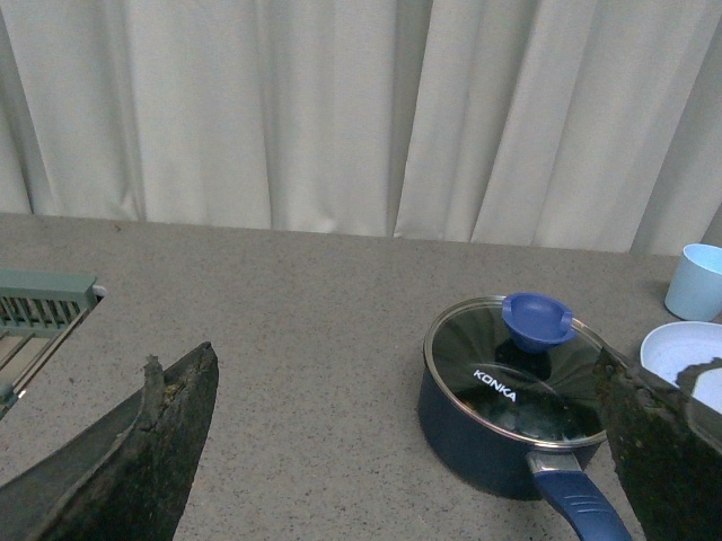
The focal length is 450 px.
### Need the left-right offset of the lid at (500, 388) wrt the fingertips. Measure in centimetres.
9.7 centimetres right

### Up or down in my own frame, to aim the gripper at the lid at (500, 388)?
down

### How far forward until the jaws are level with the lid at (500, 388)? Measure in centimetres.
17.5 centimetres

